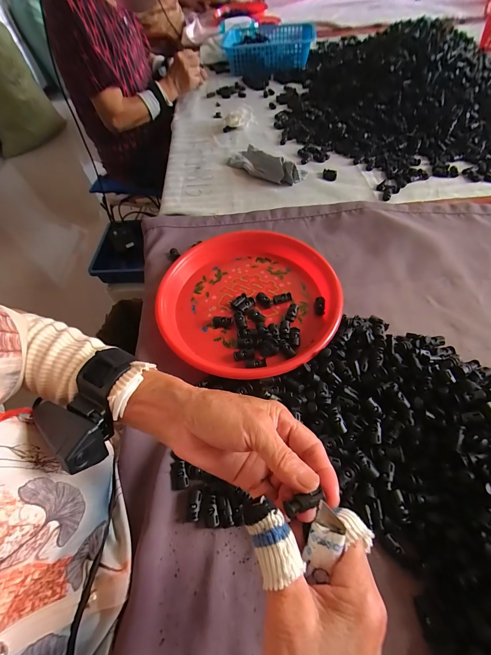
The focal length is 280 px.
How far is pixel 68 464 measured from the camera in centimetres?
20.3

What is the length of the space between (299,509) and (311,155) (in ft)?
2.26

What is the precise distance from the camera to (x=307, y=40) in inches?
35.35

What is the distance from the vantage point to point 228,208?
0.55 meters

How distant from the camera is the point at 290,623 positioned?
0.14 meters

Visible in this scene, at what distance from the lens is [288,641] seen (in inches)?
5.51

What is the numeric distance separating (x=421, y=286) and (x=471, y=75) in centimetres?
58.9

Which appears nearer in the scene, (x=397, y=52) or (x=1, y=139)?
(x=397, y=52)

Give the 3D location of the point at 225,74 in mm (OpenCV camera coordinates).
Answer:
(-72, -925, 1036)

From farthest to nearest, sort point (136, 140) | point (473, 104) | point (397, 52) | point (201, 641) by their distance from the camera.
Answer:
point (136, 140) > point (397, 52) > point (473, 104) > point (201, 641)

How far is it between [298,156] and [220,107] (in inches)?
16.05

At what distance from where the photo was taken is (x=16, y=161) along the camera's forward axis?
1819 mm

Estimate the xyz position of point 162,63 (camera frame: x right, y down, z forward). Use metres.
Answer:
(-0.268, -0.849, 0.911)

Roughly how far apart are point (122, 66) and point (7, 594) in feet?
3.63

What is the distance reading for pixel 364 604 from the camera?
0.15 m

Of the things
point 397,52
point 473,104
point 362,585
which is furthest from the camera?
point 397,52

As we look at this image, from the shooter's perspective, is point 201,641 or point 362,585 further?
point 201,641

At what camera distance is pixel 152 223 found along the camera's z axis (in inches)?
20.45

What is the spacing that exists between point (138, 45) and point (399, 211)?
3.075 ft

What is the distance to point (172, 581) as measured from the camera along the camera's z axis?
0.26 metres

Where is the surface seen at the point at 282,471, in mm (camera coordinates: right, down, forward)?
(24, 96, 188)

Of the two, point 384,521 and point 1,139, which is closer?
point 384,521

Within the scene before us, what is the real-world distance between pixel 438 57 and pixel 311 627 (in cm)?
99.3
